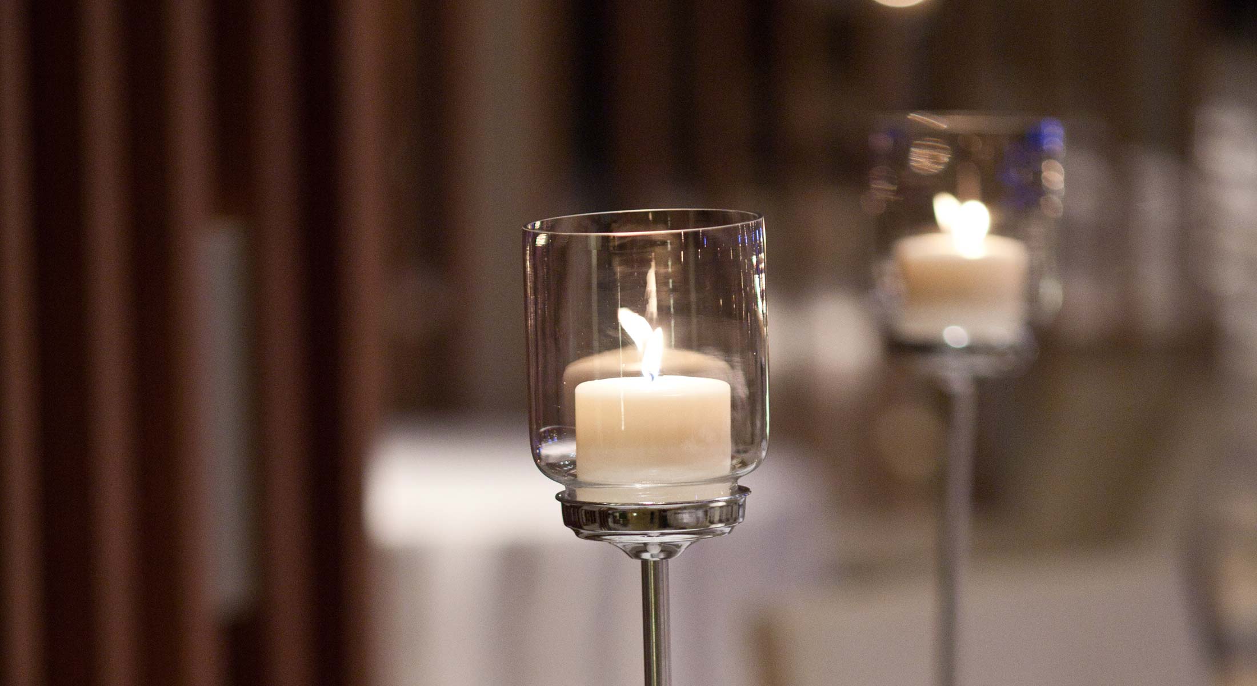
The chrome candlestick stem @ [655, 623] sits 55.8 cm from the camera.
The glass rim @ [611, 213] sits 57.4 cm from the camera.
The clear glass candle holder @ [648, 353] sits 57.1 cm from the camera.
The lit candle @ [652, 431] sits 57.2 cm from the camera.
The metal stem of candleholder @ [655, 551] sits 57.0 cm from the camera.
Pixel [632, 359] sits 57.6 cm from the camera.
